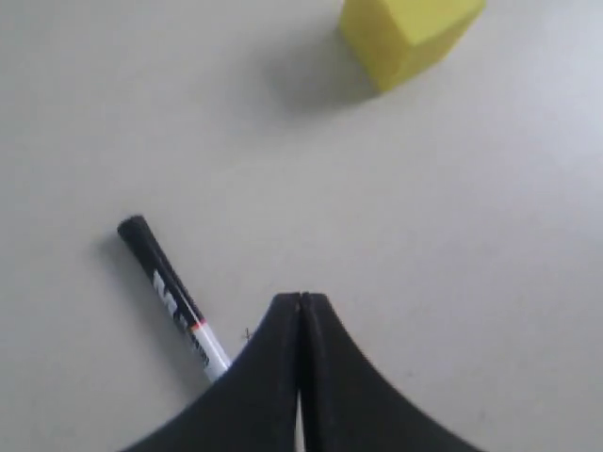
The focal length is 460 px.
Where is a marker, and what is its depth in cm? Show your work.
Location: (174, 297)
Endpoints: (164, 304), (186, 290)
Span in the image = √((186 - 164)² + (304 - 290)²) = 26 px
Physical span ≈ 1.5 cm
Depth = focal length × physical span / span in the image = 460 × 1.5 / 26 = 26.5 cm
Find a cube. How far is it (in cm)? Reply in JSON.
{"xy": [407, 32], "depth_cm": 27.1}
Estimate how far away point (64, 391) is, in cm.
26.3
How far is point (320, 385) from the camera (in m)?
0.076
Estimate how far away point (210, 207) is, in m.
0.297
